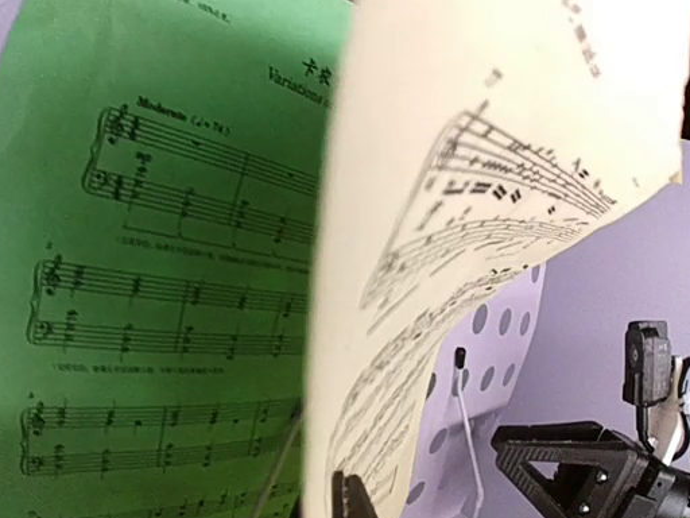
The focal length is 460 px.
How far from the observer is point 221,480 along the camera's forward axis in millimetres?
159

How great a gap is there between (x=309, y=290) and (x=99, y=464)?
9.5 cm

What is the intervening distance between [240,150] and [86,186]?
0.047 m

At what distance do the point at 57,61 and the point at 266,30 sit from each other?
2.48 inches

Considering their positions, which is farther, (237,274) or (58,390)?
(237,274)

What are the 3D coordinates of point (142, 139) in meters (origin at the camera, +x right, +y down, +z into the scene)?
(-0.053, -0.031, 0.110)

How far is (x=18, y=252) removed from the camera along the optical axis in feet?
0.306

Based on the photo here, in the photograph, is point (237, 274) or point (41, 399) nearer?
point (41, 399)

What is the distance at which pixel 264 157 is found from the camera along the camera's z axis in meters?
0.139

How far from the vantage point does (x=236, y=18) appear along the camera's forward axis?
0.390 feet

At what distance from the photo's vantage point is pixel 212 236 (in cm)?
13.3

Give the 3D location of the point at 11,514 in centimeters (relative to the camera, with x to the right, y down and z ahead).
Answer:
(-10.0, 7.9, 10.0)

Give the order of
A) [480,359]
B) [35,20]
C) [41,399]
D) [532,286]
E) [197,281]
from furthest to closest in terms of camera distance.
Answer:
[532,286] > [480,359] > [197,281] > [41,399] > [35,20]

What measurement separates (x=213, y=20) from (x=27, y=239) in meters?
0.077

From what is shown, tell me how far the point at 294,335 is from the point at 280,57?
0.316ft

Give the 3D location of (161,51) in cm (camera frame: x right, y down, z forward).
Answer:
(-4.8, -5.4, 10.6)

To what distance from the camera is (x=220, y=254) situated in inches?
5.39

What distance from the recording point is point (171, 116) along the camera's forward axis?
0.114 meters

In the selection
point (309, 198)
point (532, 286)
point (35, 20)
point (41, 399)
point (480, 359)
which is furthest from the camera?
point (532, 286)

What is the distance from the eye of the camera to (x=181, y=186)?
122 millimetres

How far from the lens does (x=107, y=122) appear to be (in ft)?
0.335

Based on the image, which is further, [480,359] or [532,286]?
[532,286]

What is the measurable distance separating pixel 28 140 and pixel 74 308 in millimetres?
45
